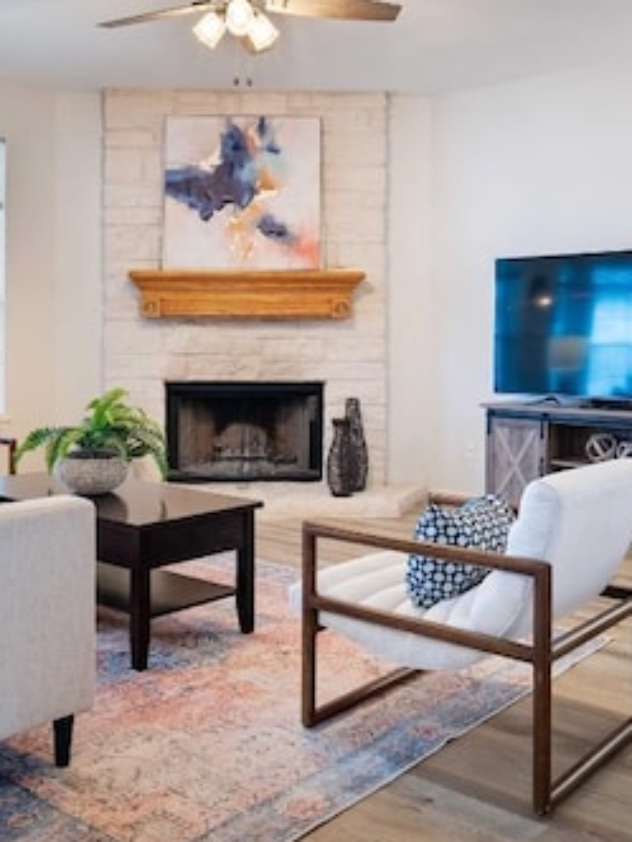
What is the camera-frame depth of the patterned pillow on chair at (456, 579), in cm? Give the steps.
Opposite edges: (429, 502), (428, 610)
True size across the view ≈ 29.2 cm
Size in the image = √((429 - 428)² + (610 - 502)²) = 108 px
Focal length ≈ 900 px
Distance = focal length × true size / size in the image = 900 × 29.2 / 108 = 243.3 cm
